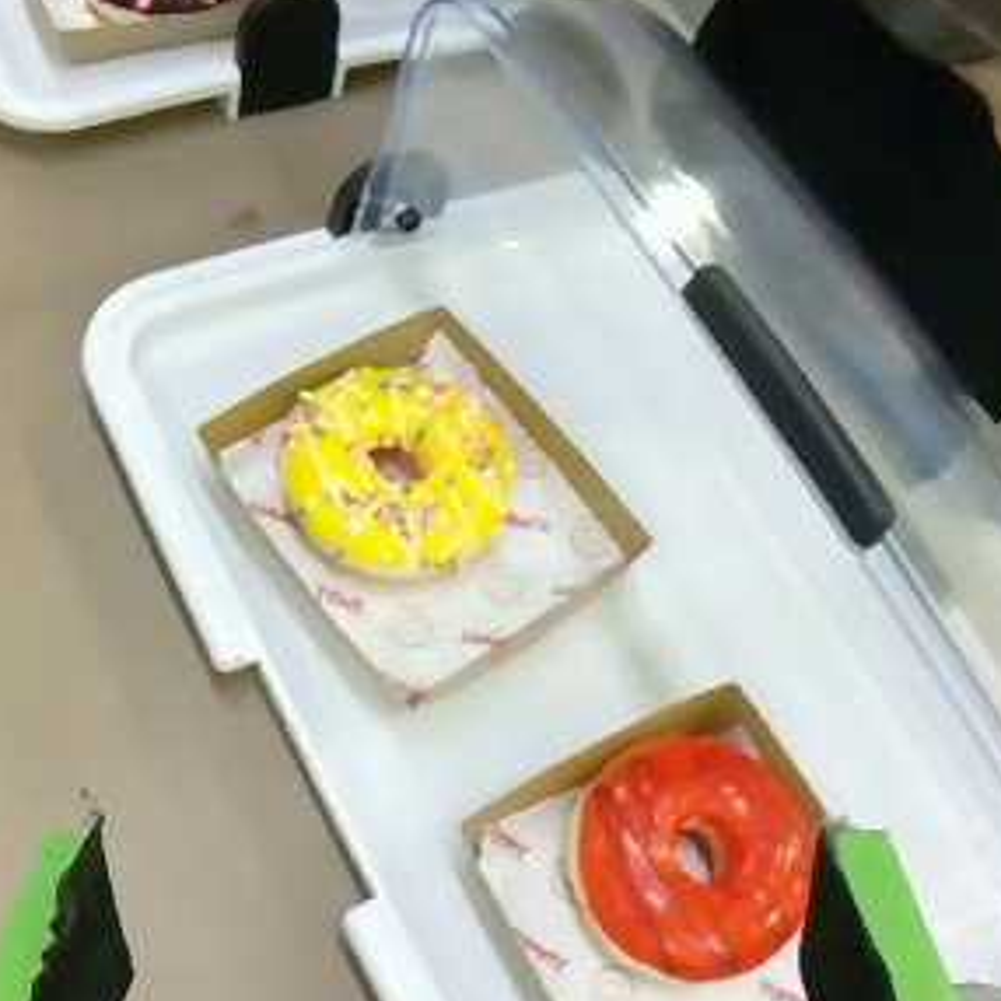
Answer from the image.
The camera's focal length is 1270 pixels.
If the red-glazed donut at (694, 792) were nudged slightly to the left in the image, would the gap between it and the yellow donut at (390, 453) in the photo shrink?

yes

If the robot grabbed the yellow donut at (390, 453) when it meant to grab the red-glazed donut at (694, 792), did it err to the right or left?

left

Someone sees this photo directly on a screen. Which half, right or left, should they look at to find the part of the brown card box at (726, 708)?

right

